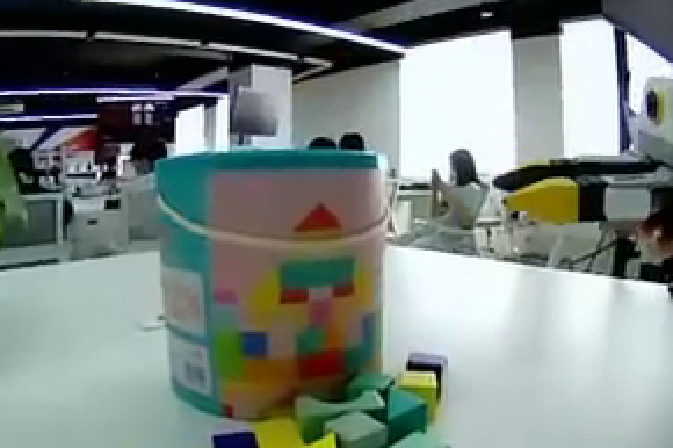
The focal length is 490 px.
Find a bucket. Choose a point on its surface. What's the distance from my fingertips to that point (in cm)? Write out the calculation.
Where the fingertips would meet: pixel (326, 444), depth ≈ 12.4 cm
Bucket: pixel (270, 230), depth ≈ 33.4 cm
Ahead = object depth - fingertip depth = 33.4 - 12.4 = 21.0 cm
Right of the fingertips ≈ -4.2 cm
Down from the fingertips ≈ -6.7 cm
Distance = √(ahead² + right² + down²) = √(21.0² + (-4.2)² + (-6.7)²) = 22.4 cm
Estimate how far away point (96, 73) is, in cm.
584.7
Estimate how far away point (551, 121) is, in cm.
452.7
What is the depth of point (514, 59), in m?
4.709
